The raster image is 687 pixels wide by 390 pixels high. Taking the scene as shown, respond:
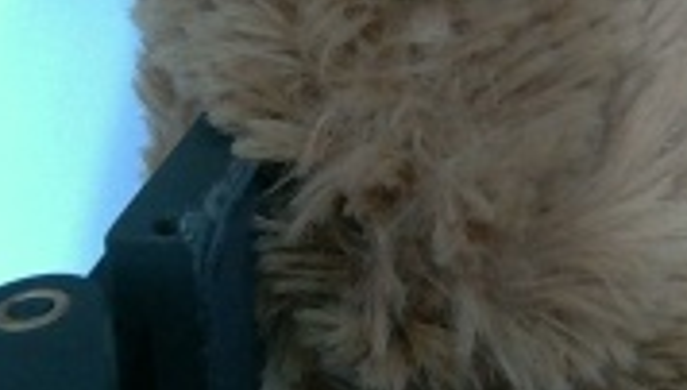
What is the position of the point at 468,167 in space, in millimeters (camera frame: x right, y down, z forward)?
(12, -3, 81)

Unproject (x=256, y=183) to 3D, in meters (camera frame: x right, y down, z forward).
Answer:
(-0.008, -0.001, 0.085)

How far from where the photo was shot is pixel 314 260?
0.282 feet

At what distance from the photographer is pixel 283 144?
0.086 m

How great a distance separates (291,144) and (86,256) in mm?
130

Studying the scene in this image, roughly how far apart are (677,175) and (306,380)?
0.139ft

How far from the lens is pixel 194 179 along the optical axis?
3.23 inches

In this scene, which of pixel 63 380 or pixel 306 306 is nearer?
pixel 63 380

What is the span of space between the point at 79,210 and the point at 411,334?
0.140m

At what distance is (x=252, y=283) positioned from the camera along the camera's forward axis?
86mm

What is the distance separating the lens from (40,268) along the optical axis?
0.204 metres

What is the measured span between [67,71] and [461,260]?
0.159 metres

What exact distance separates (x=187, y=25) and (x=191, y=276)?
1.24 inches

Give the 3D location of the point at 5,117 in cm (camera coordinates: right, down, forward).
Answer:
(-8.0, -1.9, 21.3)

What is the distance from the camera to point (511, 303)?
7.9 centimetres

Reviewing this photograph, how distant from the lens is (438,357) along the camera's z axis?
0.082 metres

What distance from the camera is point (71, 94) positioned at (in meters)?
0.212

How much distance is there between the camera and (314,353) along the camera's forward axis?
0.287 feet

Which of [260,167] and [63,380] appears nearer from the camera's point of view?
[63,380]
